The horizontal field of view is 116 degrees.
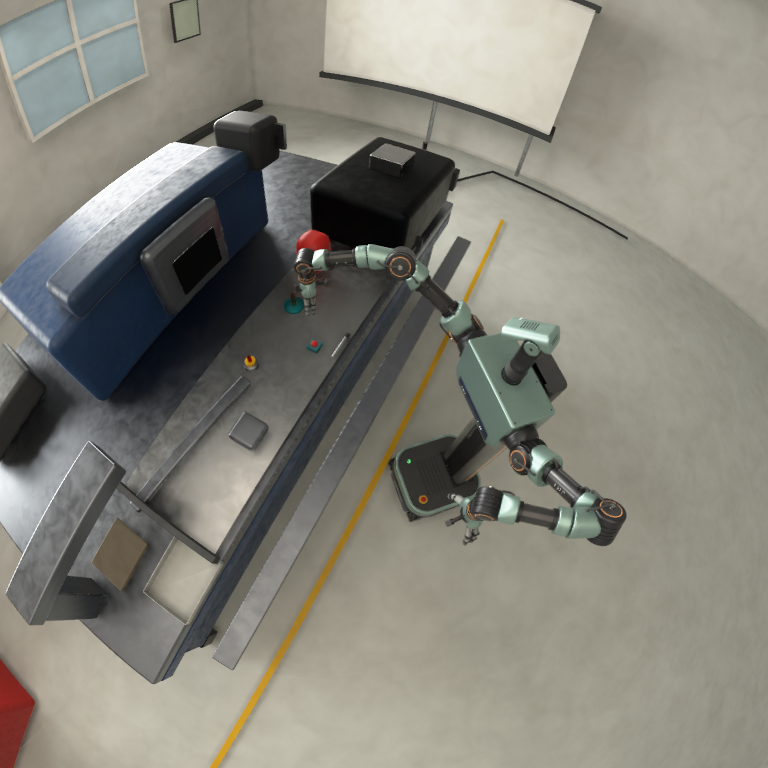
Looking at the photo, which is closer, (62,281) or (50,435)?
(62,281)

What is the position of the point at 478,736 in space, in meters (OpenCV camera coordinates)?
(0.579, 2.160, 1.553)

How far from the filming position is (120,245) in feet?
3.733

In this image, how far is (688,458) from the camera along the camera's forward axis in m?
2.614

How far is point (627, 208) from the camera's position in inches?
157.84

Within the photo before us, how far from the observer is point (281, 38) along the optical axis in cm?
387.2

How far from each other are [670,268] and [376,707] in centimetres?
575.1

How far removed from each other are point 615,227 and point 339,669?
5639 mm

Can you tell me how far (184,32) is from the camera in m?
2.818

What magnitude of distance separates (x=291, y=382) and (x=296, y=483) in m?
0.922

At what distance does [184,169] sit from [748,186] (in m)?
5.830

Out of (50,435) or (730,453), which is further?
(730,453)

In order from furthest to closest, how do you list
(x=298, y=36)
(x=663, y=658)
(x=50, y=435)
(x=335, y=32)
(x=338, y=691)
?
(x=298, y=36) > (x=335, y=32) > (x=663, y=658) > (x=338, y=691) > (x=50, y=435)

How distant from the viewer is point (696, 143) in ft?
9.074

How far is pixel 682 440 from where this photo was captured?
269.7 cm

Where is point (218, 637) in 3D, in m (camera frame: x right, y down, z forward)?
(-0.974, 1.493, 1.733)

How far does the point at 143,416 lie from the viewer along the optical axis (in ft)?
4.845

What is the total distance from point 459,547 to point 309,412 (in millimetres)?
1320

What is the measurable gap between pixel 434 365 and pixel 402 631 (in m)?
1.824

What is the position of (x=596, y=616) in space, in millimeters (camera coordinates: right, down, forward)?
(1454, 1591, 1964)

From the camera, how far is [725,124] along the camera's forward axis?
233.6 centimetres

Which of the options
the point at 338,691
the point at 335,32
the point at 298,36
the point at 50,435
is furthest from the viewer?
the point at 298,36

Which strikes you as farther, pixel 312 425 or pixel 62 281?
pixel 312 425
